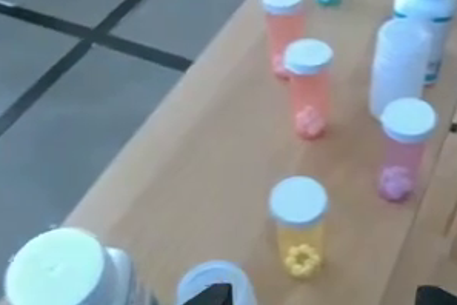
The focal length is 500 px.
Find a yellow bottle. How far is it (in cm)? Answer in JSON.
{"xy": [300, 201], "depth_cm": 23.1}
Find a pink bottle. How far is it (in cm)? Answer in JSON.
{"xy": [310, 51], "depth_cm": 28.8}
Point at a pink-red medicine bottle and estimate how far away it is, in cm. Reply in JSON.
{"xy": [410, 119], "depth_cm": 25.4}
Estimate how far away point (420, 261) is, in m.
0.44
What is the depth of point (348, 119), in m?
0.34
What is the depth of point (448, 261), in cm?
44.0
